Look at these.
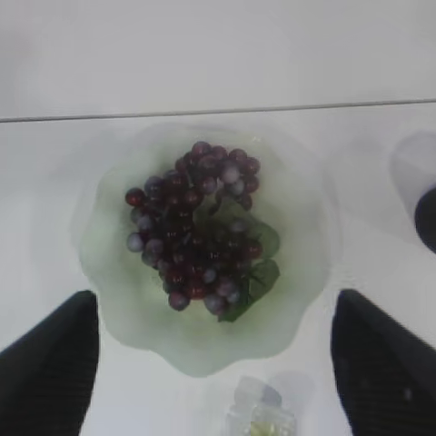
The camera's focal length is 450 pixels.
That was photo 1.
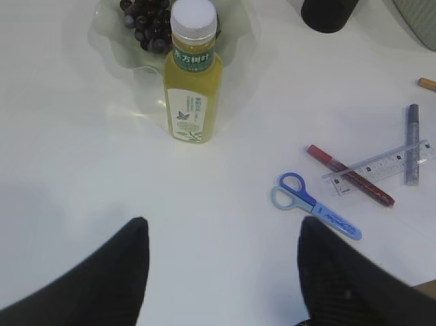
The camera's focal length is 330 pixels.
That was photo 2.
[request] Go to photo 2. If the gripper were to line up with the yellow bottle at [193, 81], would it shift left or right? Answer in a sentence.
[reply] Relative to the end effector, the yellow bottle at [193, 81] falls on the left.
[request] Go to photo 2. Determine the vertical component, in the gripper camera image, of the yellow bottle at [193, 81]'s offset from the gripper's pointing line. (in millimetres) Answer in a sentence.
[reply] Relative to where the jaws point in the wrist view, the yellow bottle at [193, 81] is 18mm up.
